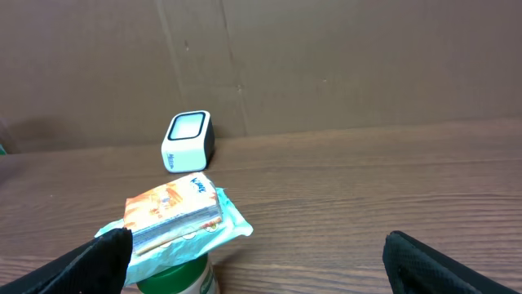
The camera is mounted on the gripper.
If the image is revealed gradually from the bottom up, which of the packet located at (188, 247) or the white barcode scanner appears last?
[1] the packet [2] the white barcode scanner
[2]
Does `assert z(the white barcode scanner) <= z(the packet located at (188, 247))` pass, with z the distance along the camera's optical axis?
[1] no [2] yes
[1]
If a gradient fades the image to black at its top edge, which of the green-lidded jar or the white barcode scanner would be dimmed more?
[1] the green-lidded jar [2] the white barcode scanner
[2]
If someone wants to set a spoon beside the white barcode scanner on the same side as the gripper, which side, right or left, in the camera's view should they use?
[1] right [2] left
[1]
If the camera may only move in a straight line, which of the white barcode scanner or the packet located at (188, 247) is the shorter trip to bump?
[1] the packet [2] the white barcode scanner
[1]
